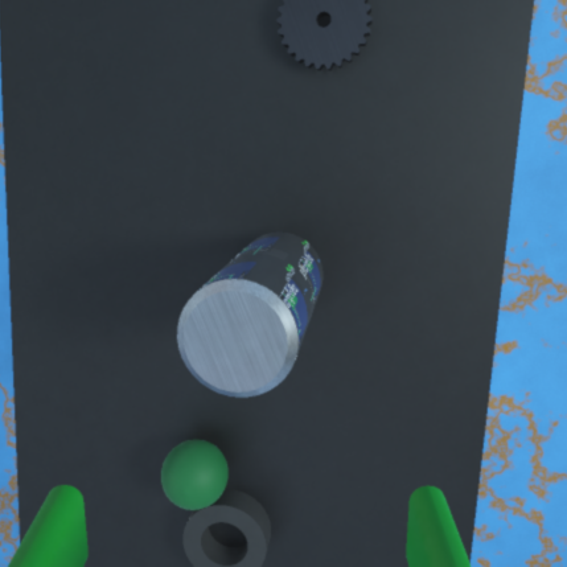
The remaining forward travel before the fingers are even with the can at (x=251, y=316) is 12.1 cm.
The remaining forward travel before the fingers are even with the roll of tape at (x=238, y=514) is 22.6 cm.
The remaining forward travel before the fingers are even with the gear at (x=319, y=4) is 24.8 cm.
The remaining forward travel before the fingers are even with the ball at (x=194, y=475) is 21.2 cm.
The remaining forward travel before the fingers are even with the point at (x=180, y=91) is 27.0 cm.
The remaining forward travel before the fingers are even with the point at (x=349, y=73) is 25.6 cm.
